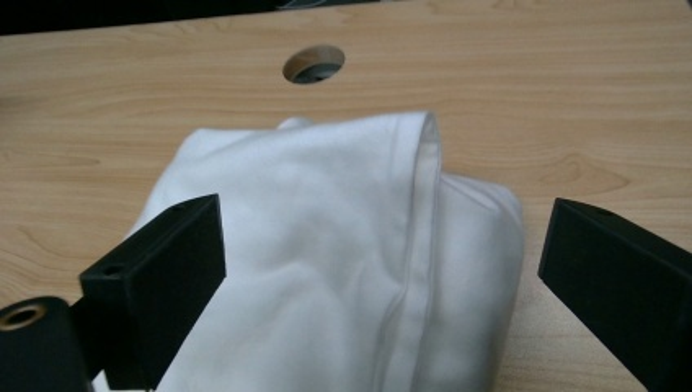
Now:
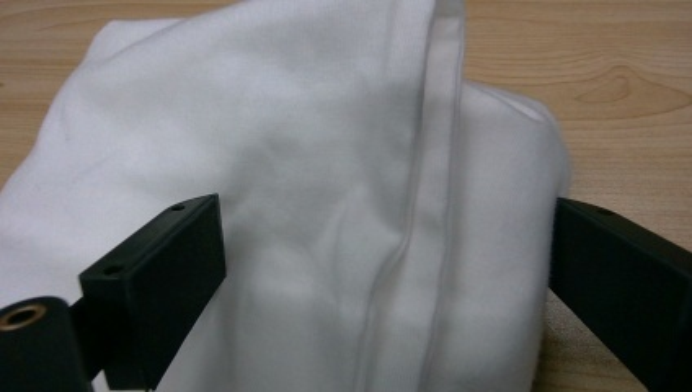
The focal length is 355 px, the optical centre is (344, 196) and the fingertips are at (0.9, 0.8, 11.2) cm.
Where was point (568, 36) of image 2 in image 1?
[535, 129]
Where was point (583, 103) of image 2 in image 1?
[545, 183]
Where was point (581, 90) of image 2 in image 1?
[544, 173]
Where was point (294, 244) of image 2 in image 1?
[329, 290]
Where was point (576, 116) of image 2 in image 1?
[539, 194]
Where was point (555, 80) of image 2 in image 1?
[524, 165]
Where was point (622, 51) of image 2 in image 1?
[575, 142]
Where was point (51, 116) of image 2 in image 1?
[155, 196]
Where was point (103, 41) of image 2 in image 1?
[194, 144]
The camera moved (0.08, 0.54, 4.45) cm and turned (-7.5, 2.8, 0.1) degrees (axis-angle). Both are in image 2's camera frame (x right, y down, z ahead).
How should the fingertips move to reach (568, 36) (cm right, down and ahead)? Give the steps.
In image 1: (535, 129)
Lens distortion: small
Corrected for the turn = (535, 129) rotated by (7.5, -2.8, -0.1) degrees = (519, 81)
Shift in x = 519 − 568 = -49 px
Pixels from centre = 519 − 344 = 175 px
Depth = (focal length × move right − pixels from centre × move ahead) ÷ shift = (355 × 0.08 − 175 × 4.45) ÷ (-49) = (28.4 − 778.75) ÷ (-49) = -750.35 ÷ (-49) = 15.3 cm
Right of the camera ≈ 9.8 cm
Down from the camera ≈ -7.0 cm
From the fingertips = (right, down, depth) − fingertips = (9.8, -7.0, 15.3) − (0.9, 0.8, 11.2) = (8.9, -7.8, 4.1) cm
Would the fingertips close on that exact spot? no
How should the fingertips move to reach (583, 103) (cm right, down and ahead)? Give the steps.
In image 1: (545, 183)
Lens distortion: small
Corrected for the turn = (545, 183) rotated by (7.5, -2.8, -0.1) degrees = (525, 137)
Shift in x = 525 − 583 = -58 px
Pixels from centre = 525 − 344 = 181 px
Depth = (focal length × move right − pixels from centre × move ahead) ÷ shift = (355 × 0.08 − 181 × 4.45) ÷ (-58) = (28.4 − 805.45) ÷ (-58) = -777.05 ÷ (-58) = 13.4 cm
Right of the camera = (x − centre x) × depth ÷ focal length = (583 − 344) × 13.4 ÷ 355 = 9.0 cm
Down from the camera = (y − centre y) × depth ÷ focal length = (103 − 196) × 13.4 ÷ 355 = -3.5 cm
From the fingertips = (right, down, depth) − fingertips = (9.0, -3.5, 13.4) − (0.9, 0.8, 11.2) = (8.1, -4.3, 2.2) cm
Would the fingertips close on that exact spot? no
